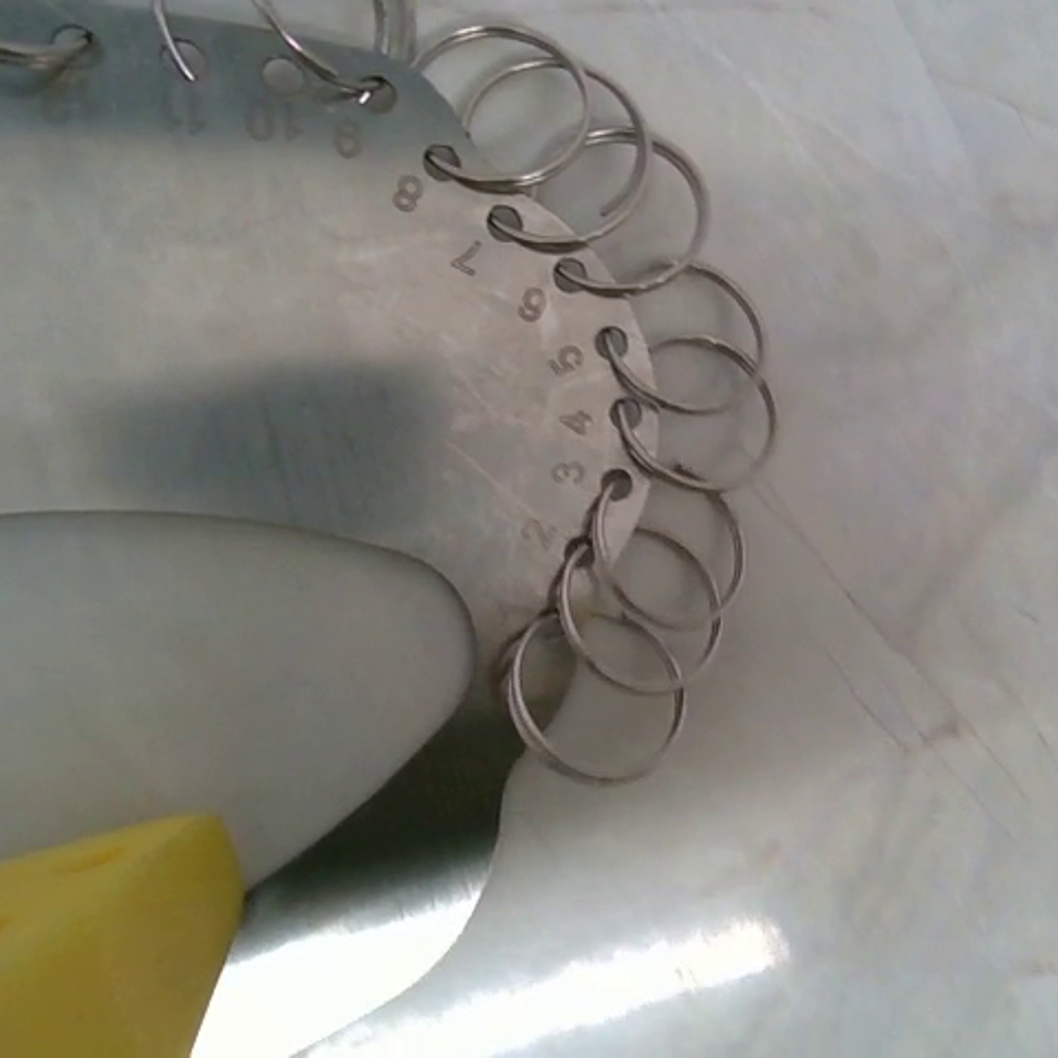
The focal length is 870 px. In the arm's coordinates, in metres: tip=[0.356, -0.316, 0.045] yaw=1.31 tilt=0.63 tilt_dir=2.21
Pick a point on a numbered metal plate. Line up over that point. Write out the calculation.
Numbered metal plate: pixel (292, 309)
Where the gripper would land: (588, 803)
Gap right in the image ≈ -0.036 m
Gap up in the image ≈ 0.062 m
Image right, in the arm's axes = (cos(yaw), sin(yaw)) = (cos(1.31), sin(1.31)) = (0.258, 0.966)
Image up, in the arm's axes = (-sin(yaw), cos(yaw)) = (-0.966, 0.258)
Move = gap right × image right + gap up × image up = -0.036 × (0.258, 0.966) + 0.062 × (-0.966, 0.258) = (-0.069, -0.019) m
Target = tip + move = (0.356, -0.316) + (-0.069, -0.019) = (0.287, -0.335) m
Length of the move = √((-0.069)² + (-0.019)²) = 0.072 m
Lined up before the move (within 0.02 m)? 0.072 ≥ 0.02, so no
